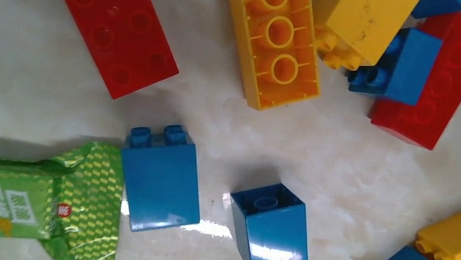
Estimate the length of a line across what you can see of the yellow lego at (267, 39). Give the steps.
Physical span ≈ 3.4 cm
Edge pixels: (237, 43), (313, 34)
Span in the image = sqrt((313 - 237)^2 + (43 - 34)^2) = 77 px
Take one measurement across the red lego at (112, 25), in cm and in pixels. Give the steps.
Physical span ≈ 3.1 cm
Edge pixels: (84, 39), (152, 6)
Span in the image = sqrt((152 - 84)^2 + (39 - 6)^2) = 76 px
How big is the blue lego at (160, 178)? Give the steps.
Physical span ≈ 4.4 cm
Edge pixels: (156, 134), (166, 227)
Span in the image = sqrt((166 - 156)^2 + (227 - 134)^2) = 94 px
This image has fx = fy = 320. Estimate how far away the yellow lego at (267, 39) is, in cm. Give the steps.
Depth = focal length * physical span / span in the image = 320 * 3.4 / 77 = 14.1 cm
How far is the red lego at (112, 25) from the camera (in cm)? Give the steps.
Depth = focal length * physical span / span in the image = 320 * 3.1 / 76 = 13.1 cm
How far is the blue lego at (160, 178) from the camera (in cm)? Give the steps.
Depth = focal length * physical span / span in the image = 320 * 4.4 / 94 = 15.0 cm
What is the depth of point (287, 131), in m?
0.181
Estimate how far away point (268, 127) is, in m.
0.178
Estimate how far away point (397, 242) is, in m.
0.224
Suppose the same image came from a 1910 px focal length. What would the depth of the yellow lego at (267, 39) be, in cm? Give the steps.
Depth = focal length * physical span / span in the image = 1910 * 3.4 / 77 = 84.3 cm
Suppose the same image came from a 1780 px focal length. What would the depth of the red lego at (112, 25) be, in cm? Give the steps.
Depth = focal length * physical span / span in the image = 1780 * 3.1 / 76 = 72.6 cm
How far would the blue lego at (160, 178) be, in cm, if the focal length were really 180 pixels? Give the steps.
Depth = focal length * physical span / span in the image = 180 * 4.4 / 94 = 8.4 cm
